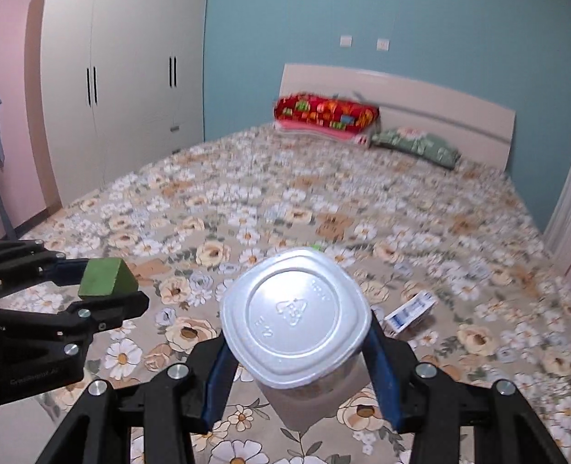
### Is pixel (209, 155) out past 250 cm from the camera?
No.

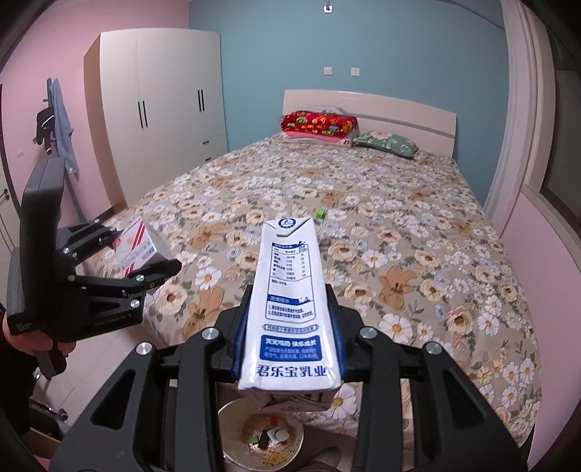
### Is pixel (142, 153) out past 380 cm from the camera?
No.

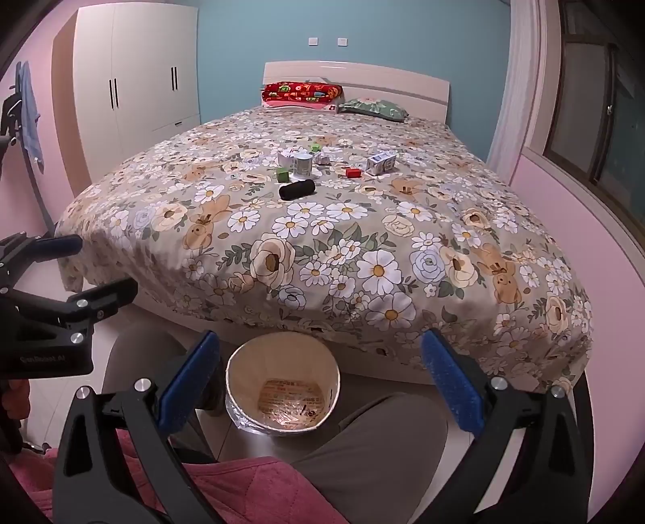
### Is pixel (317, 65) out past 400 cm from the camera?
No.

